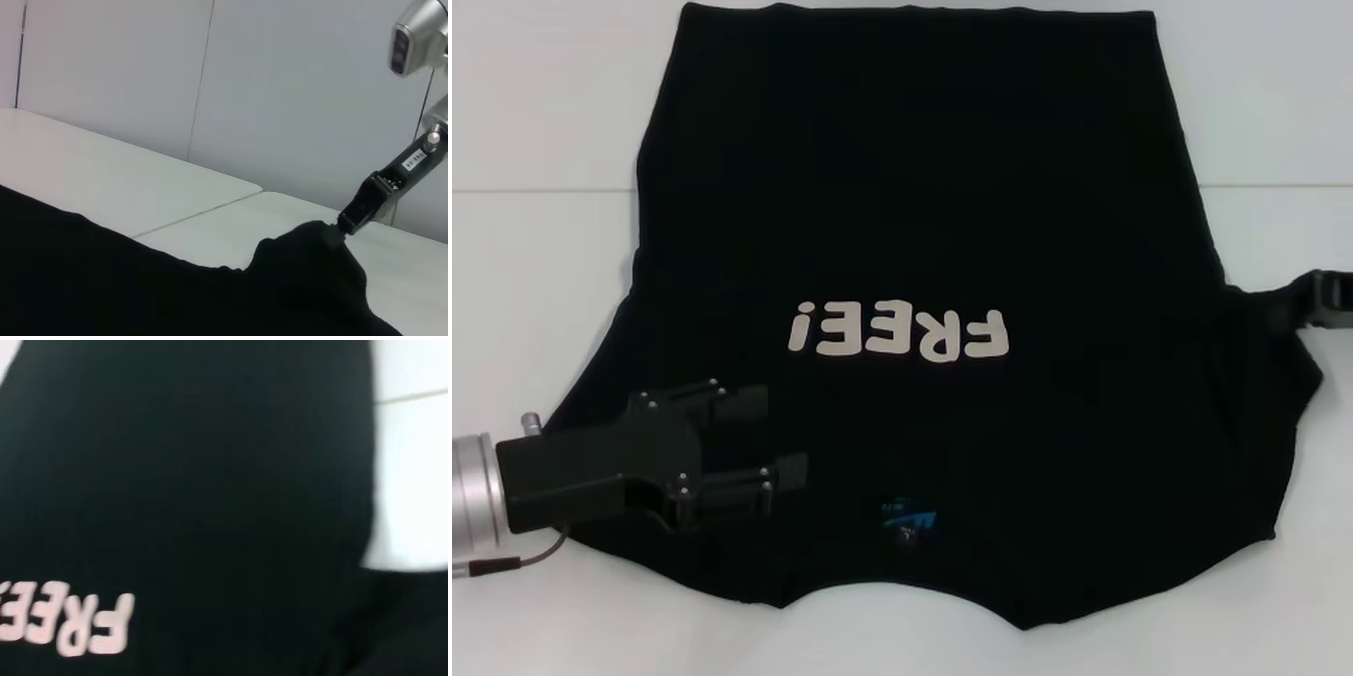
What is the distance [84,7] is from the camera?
107.8cm

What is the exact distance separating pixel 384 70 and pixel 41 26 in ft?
2.10

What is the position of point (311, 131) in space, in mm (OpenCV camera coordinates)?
(140, -59, 932)

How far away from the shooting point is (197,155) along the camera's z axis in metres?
1.03

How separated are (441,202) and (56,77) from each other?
726 millimetres

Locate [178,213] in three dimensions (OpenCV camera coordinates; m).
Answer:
(-0.058, 0.059, 0.749)

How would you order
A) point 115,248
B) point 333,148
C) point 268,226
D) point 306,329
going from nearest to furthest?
point 306,329
point 115,248
point 268,226
point 333,148

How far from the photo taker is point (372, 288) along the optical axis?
2.045 feet

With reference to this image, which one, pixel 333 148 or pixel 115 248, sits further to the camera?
pixel 333 148

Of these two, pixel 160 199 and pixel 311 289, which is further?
pixel 160 199

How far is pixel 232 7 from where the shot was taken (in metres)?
0.96

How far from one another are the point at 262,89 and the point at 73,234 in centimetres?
45.8

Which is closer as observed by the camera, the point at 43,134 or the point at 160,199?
the point at 160,199

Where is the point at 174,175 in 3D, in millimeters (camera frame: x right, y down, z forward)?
(-78, 11, 925)

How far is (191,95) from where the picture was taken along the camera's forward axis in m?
1.01

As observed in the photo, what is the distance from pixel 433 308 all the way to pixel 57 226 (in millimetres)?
401

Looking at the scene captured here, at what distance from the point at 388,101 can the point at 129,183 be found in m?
0.40

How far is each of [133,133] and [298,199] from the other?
34.0 centimetres

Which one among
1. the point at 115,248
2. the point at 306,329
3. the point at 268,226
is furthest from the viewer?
the point at 268,226

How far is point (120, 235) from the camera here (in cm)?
62.5

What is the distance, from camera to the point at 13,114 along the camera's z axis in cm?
112.4

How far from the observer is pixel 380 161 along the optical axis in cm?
89.0

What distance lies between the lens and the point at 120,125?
3.556 ft
